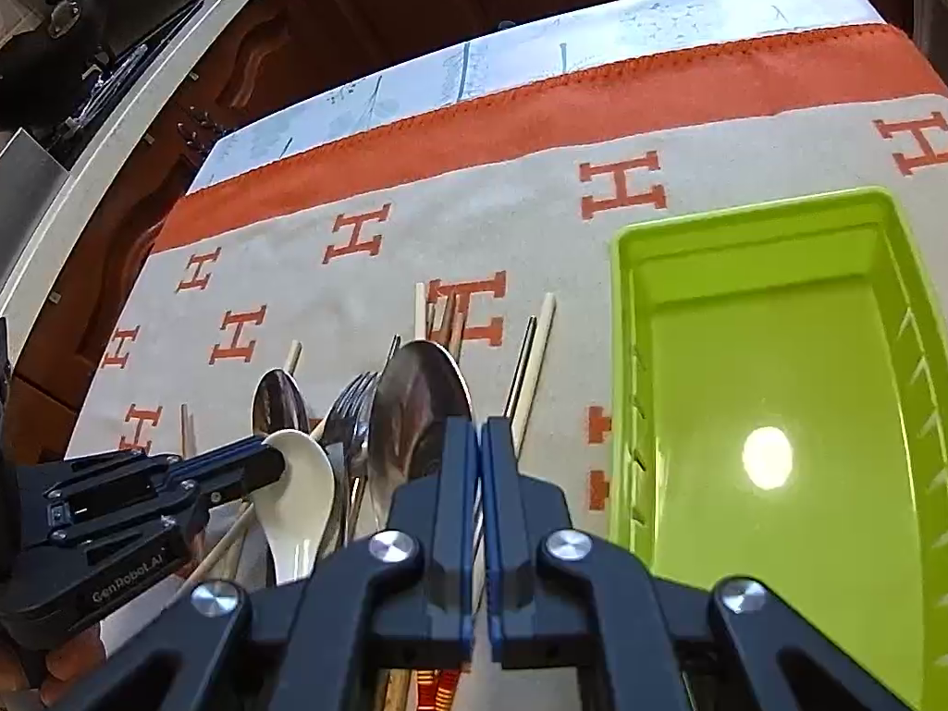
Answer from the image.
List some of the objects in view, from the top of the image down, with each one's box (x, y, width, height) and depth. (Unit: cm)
1. wooden chopstick: [429, 293, 29, 56], 29.0 cm
2. large metal spoon: [367, 339, 105, 186], 14.3 cm

